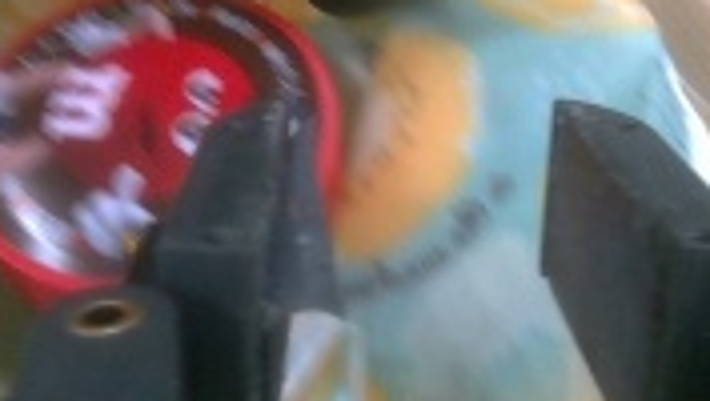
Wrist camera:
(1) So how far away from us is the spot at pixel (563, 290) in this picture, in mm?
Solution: 97 mm.
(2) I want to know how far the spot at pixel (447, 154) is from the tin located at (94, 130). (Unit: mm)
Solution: 58 mm.
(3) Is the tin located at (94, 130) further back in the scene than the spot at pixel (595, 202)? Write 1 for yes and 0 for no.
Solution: 1
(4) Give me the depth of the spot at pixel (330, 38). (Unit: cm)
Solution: 16.5 cm.
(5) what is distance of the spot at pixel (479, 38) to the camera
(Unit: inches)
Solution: 6.0 in.
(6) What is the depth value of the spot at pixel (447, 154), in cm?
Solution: 14.6 cm.
